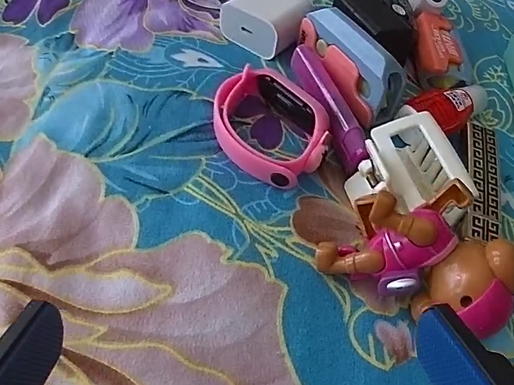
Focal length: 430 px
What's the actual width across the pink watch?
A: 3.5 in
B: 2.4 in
B
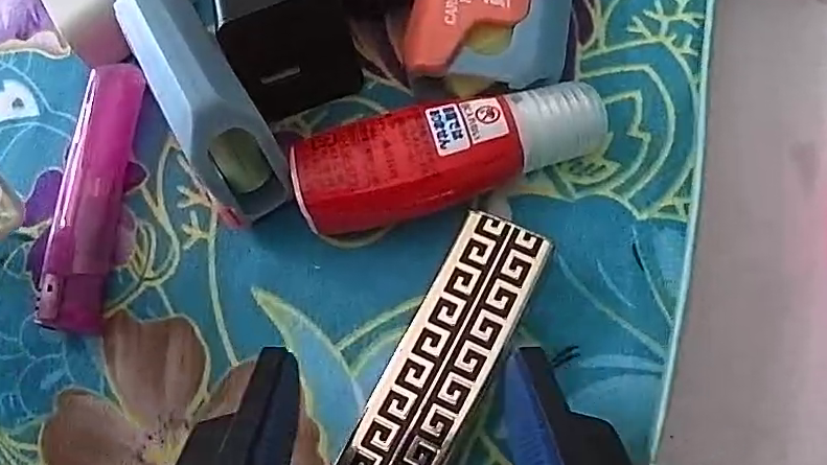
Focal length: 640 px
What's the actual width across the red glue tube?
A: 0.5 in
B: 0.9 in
B
